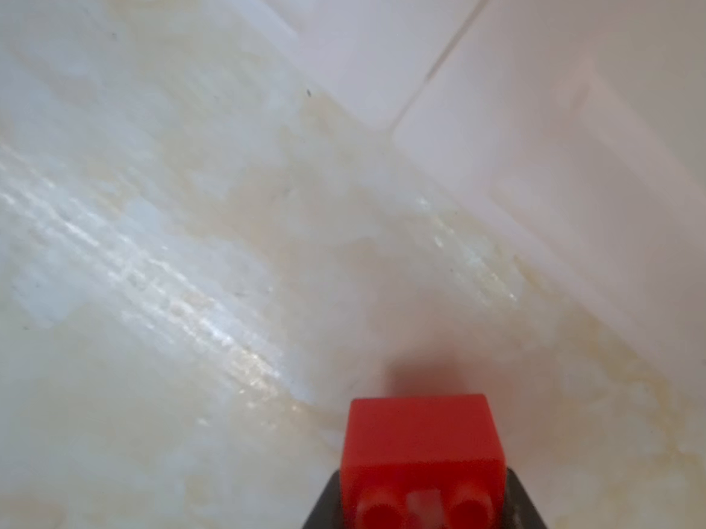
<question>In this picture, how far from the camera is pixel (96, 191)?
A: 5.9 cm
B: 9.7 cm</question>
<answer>B</answer>
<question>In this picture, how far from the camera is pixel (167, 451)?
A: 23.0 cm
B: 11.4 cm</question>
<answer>B</answer>
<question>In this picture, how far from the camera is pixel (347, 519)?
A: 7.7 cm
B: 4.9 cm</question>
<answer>A</answer>
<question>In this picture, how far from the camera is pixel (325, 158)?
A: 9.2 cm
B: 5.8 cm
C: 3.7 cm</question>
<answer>A</answer>
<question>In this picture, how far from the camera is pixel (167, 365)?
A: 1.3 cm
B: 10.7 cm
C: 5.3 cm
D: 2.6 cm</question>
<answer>B</answer>
